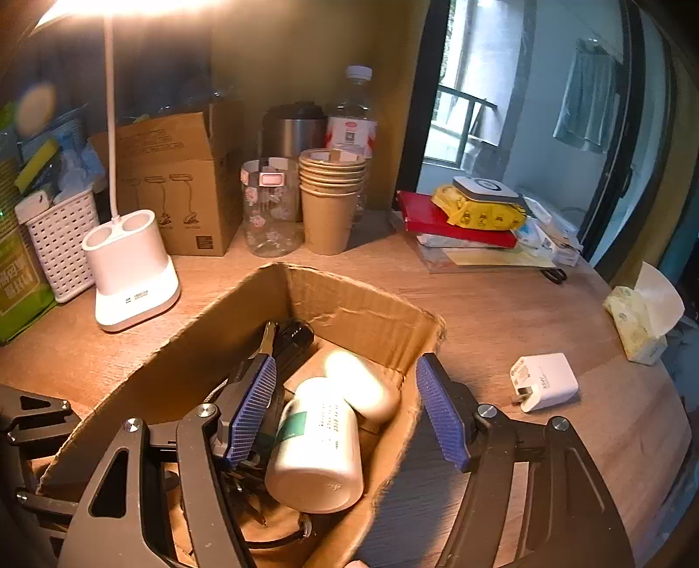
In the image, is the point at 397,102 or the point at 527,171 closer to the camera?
the point at 397,102

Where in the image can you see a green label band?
(292, 427)

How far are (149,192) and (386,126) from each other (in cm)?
30.8

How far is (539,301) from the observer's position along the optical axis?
286mm

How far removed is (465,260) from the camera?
1.097ft

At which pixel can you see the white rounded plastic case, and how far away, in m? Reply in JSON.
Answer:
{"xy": [363, 385], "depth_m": 0.134}

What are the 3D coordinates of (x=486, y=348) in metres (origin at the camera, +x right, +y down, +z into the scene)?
(0.136, 0.060, 0.227)

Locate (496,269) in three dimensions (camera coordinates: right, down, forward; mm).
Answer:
(211, -23, 332)

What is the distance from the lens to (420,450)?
6.04 inches

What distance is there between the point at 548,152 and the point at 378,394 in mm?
2531

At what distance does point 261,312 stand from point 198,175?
165 mm

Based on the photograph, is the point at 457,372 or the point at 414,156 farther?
the point at 414,156

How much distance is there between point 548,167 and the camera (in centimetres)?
164.2

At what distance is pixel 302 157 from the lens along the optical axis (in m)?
0.26

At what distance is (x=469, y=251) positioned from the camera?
13.80 inches

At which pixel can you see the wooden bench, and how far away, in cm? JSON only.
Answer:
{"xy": [503, 315], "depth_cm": 26.3}

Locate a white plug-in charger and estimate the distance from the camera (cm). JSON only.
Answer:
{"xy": [544, 382], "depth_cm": 16.5}

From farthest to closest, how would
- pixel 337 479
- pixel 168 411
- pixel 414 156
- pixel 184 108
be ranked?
pixel 414 156 > pixel 184 108 > pixel 168 411 > pixel 337 479

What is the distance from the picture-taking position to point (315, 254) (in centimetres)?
32.0

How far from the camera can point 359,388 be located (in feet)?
0.44

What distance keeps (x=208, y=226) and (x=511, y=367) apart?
34.5 centimetres
